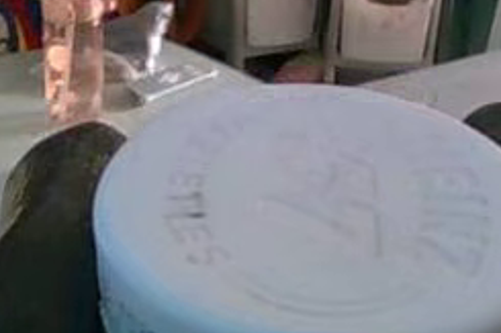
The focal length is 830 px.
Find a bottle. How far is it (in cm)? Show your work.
Position in the image: (74, 7)
Edges: (43, 53), (103, 53)
Size in the image = 103 - 43 = 60 px
True size: about 7.8 cm
Depth = focal length * true size / size in the image = 830 * 7.8 / 60 = 107.9 cm
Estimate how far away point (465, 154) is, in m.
0.07
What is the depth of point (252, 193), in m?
0.07
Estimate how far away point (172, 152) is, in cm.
7.1
